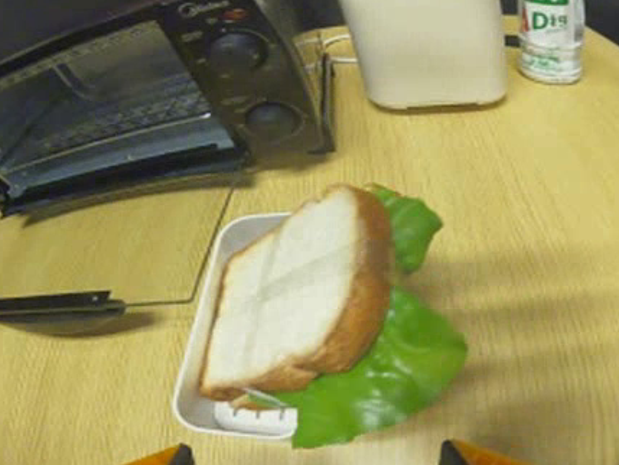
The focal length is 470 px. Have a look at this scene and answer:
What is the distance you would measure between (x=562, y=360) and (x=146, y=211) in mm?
346

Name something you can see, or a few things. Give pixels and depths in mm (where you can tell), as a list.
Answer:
- round wooden table [606, 246]: 273 mm
- black toaster oven [129, 100]
- white pop-up toaster [422, 32]: 339 mm
- small white-and-green bottle [550, 18]: 351 mm
- white rectangular tray [192, 402]: 251 mm

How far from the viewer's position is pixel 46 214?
0.441 meters

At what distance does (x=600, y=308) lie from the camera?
24.5 cm

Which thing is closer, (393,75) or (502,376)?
(502,376)

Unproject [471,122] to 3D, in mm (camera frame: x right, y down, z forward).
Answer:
(138, -114, 386)

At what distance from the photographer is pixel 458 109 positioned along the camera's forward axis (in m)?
0.401

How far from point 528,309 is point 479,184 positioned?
12.0 centimetres

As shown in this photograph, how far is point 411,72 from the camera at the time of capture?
374 mm

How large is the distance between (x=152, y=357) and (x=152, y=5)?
0.271 m

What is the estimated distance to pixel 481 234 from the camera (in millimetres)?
303

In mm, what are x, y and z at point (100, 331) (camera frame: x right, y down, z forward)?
(-158, 81, 323)

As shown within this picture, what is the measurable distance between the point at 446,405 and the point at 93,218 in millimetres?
353

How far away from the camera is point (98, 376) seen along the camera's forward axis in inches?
11.74

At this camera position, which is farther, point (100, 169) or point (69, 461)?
point (100, 169)

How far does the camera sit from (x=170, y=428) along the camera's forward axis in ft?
0.863

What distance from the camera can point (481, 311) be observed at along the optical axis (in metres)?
0.264
